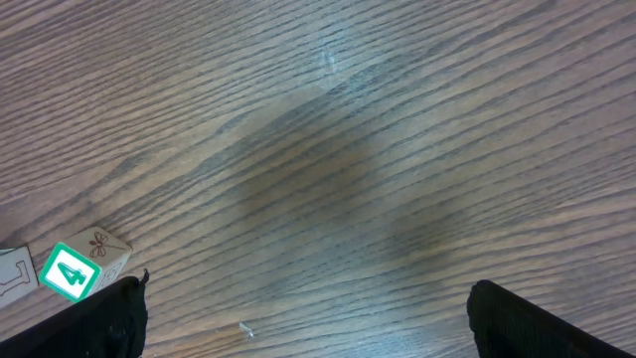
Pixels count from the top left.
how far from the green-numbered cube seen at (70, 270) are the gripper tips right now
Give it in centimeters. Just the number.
17.0
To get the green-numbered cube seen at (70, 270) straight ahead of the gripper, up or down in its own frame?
down
